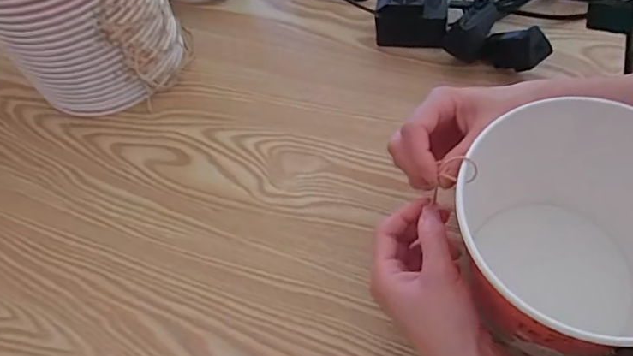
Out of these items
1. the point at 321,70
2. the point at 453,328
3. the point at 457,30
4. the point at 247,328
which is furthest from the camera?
the point at 321,70

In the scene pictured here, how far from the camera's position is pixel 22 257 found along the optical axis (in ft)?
1.632

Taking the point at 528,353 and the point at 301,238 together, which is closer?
the point at 528,353

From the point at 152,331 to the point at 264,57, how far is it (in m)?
0.309

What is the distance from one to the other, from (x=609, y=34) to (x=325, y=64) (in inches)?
12.35

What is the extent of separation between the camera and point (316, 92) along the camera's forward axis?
0.554 meters

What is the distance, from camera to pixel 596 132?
390mm

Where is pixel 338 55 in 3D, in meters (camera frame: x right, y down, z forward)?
(0.025, -0.138, 0.578)

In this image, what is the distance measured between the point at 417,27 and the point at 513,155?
0.649ft

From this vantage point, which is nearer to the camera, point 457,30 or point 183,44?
point 457,30

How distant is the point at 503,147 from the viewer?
0.412 m

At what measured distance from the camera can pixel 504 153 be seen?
1.355 ft

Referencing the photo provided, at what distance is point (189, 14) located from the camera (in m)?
0.640

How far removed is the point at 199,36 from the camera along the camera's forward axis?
0.620m

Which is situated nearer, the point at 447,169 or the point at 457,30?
the point at 447,169

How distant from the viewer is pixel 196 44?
612mm

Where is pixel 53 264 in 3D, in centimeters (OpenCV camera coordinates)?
(-23.5, 7.7, 49.0)

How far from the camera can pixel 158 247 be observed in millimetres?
484

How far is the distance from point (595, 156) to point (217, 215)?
0.329 m

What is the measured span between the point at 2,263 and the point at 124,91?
0.196m

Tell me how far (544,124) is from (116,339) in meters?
0.388

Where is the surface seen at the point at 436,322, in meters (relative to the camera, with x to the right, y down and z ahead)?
(0.077, 0.092, 0.330)

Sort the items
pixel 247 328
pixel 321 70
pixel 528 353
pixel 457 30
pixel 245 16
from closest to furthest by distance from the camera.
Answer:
pixel 528 353 < pixel 247 328 < pixel 457 30 < pixel 321 70 < pixel 245 16
